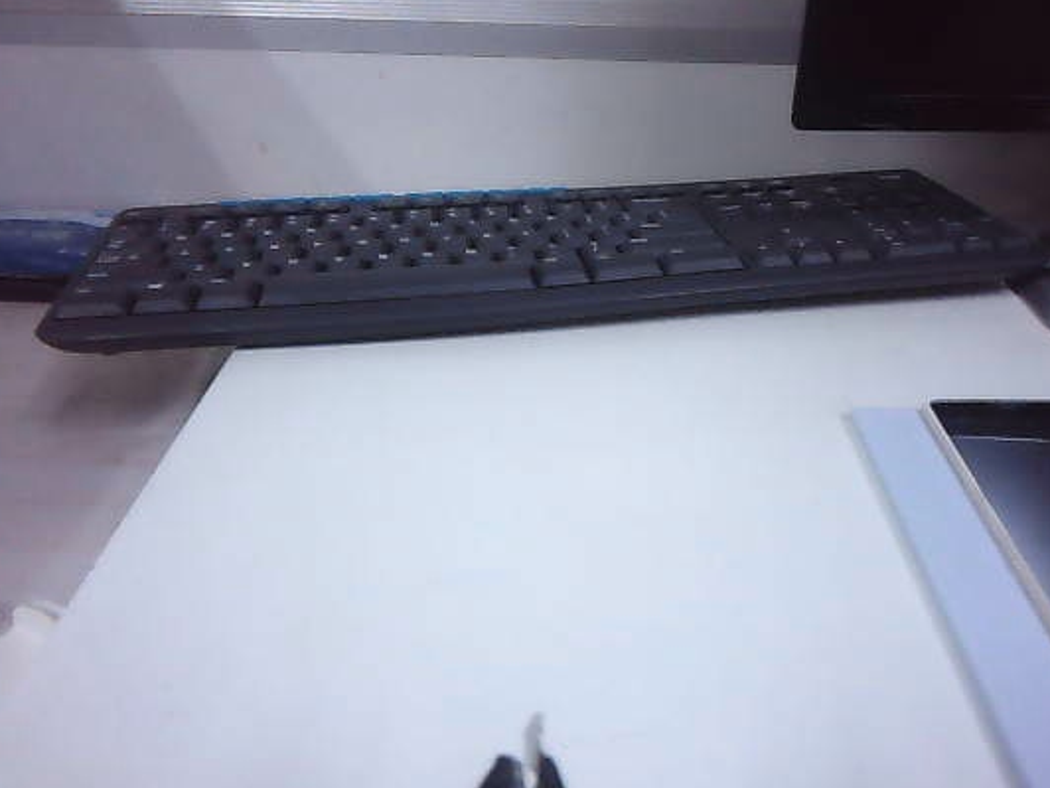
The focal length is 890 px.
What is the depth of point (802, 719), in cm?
21.8
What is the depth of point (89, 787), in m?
0.20
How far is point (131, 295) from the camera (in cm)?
36.7
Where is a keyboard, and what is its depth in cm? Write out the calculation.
Pixel: (541, 247)
Edge pixels: (67, 284), (1025, 236)
Size in pixels = √((1025 - 67)² + (284 - 236)²) = 959 px
Actual size ≈ 43.0 cm
Depth = focal length × actual size / size in pixels = 890 × 43.0 / 959 = 39.9 cm
